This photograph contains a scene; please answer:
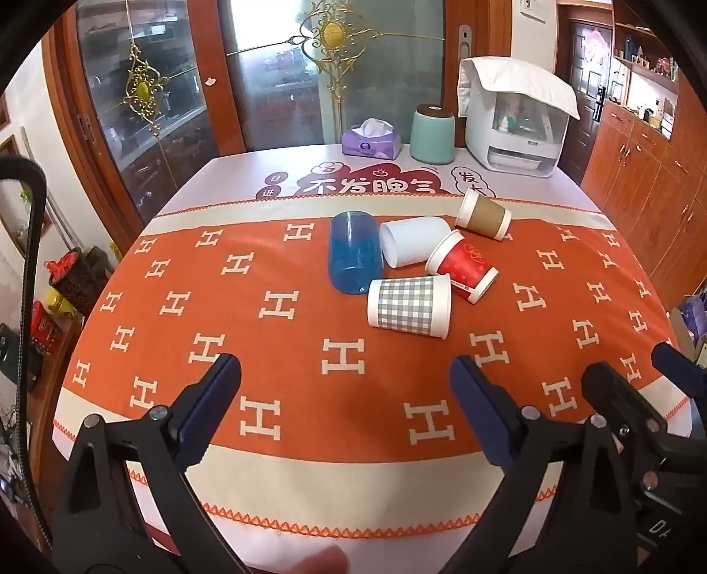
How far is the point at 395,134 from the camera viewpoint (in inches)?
24.40

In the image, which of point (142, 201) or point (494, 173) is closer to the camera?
point (494, 173)

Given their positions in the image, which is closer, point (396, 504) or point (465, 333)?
point (396, 504)

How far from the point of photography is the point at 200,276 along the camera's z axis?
39.9cm

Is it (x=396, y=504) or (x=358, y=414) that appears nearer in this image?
(x=396, y=504)

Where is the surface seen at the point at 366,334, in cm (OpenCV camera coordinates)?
(2.3, 6.8, 31.8)

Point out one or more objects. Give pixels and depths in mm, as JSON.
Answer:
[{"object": "purple tissue box", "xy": [371, 140], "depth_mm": 614}, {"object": "cloth", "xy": [518, 79], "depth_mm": 393}, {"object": "blue plastic cup", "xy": [354, 251], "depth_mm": 334}, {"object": "brown cup", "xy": [484, 214], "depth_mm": 387}, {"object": "white cup", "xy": [416, 240], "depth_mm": 352}, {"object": "teal canister", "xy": [433, 131], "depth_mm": 552}]

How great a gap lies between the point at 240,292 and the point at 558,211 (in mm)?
678

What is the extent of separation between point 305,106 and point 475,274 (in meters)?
0.686

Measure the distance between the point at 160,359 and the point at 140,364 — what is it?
40 mm

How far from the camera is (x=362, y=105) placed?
69.1 cm

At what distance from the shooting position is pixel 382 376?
0.281 m

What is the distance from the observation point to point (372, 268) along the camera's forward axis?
0.328 meters

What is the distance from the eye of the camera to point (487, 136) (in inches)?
20.78

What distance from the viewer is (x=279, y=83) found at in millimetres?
620

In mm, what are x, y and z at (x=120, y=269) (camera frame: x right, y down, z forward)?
(-482, -18, 430)

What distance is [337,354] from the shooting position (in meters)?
0.302

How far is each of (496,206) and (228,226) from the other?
1.588 feet
